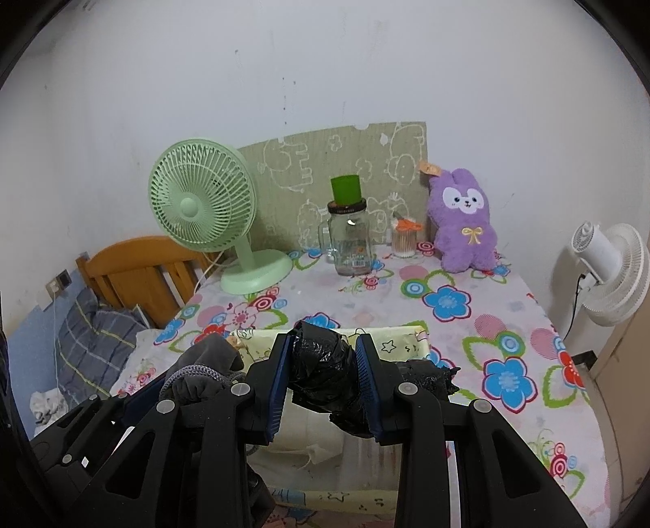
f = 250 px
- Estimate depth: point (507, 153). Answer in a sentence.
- Measured from the camera, point (507, 153) is 41.0 cm away.
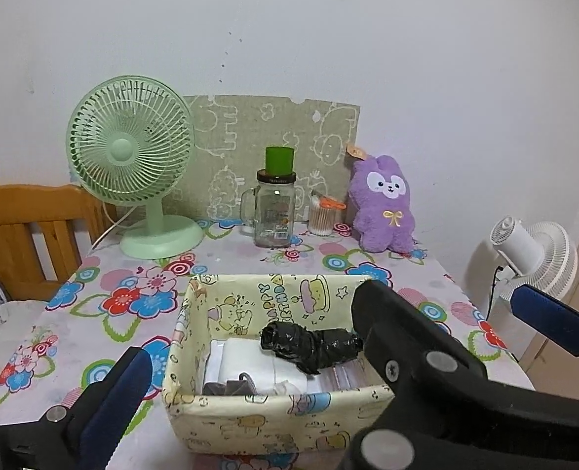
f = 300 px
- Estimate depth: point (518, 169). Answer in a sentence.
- Measured from the camera, point (518, 169) is 71.8 cm away.
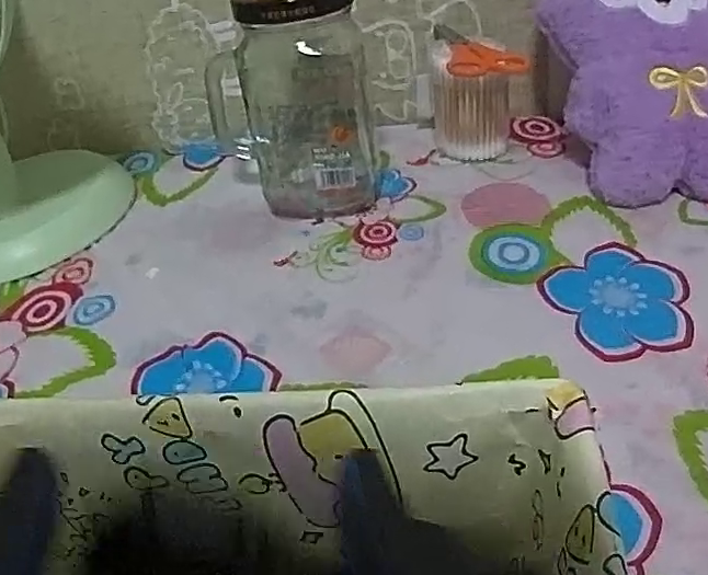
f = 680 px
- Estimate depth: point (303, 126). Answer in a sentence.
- Measured from the camera, point (303, 126) is 38.4 cm away.
